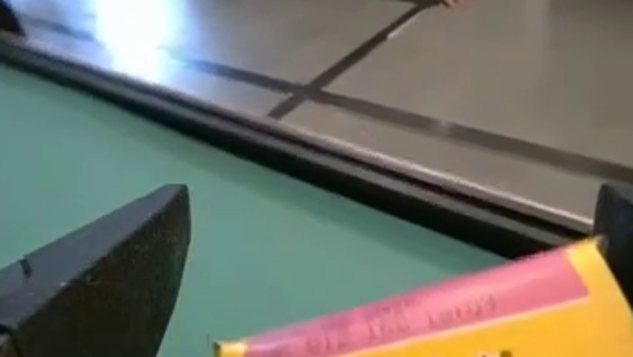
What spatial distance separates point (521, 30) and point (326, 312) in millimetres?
2089

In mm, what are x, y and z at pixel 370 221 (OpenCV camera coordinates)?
(26, 20, 284)

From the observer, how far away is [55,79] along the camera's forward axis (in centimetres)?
46.6

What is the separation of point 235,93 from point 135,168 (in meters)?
1.743

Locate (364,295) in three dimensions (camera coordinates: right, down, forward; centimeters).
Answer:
(2.1, 4.8, 25.0)

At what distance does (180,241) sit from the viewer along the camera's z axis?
106 millimetres

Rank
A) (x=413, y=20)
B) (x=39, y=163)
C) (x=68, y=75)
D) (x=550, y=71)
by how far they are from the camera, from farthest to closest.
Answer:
(x=413, y=20) → (x=550, y=71) → (x=68, y=75) → (x=39, y=163)

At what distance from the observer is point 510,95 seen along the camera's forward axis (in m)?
1.782

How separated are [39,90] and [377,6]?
2148 millimetres

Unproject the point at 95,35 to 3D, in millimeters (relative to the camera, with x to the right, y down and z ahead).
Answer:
(-980, -639, 2647)

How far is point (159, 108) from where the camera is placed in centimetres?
38.3

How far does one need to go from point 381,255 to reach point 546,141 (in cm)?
145.7

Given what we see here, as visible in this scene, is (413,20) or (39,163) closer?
(39,163)

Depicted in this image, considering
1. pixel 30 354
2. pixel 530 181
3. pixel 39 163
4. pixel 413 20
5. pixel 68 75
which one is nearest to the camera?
pixel 30 354

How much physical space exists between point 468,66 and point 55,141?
1.745 m

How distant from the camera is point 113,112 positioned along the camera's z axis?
412 mm

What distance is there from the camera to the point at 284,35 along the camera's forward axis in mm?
2355

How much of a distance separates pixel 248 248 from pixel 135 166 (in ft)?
0.359

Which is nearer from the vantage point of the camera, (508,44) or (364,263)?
(364,263)

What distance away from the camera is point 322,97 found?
6.376 ft

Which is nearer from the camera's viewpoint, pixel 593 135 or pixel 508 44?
pixel 593 135

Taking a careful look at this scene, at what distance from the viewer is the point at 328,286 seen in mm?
257

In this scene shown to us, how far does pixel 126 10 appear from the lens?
287.3 centimetres
